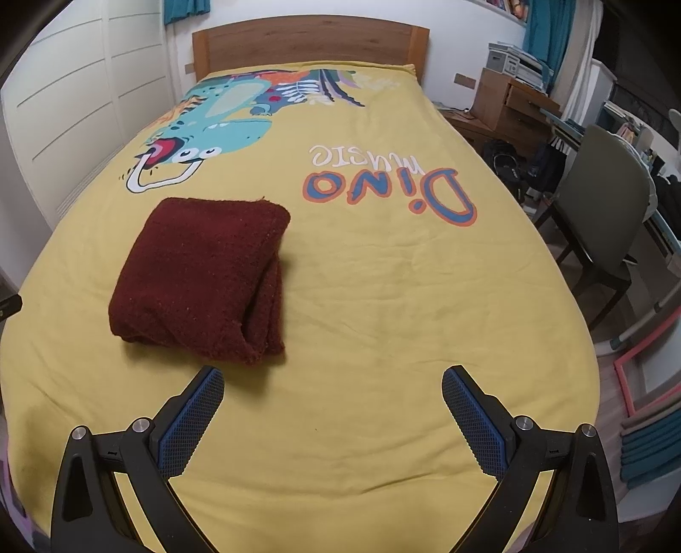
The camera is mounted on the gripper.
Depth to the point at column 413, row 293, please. It's 36.6 cm away.
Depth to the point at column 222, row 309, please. It's 26.8 cm away.
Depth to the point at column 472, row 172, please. It's 63.1 cm away.
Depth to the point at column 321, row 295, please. It's 35.8 cm away.
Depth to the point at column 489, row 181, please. It's 61.7 cm away.
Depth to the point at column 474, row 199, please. It's 53.2 cm away.
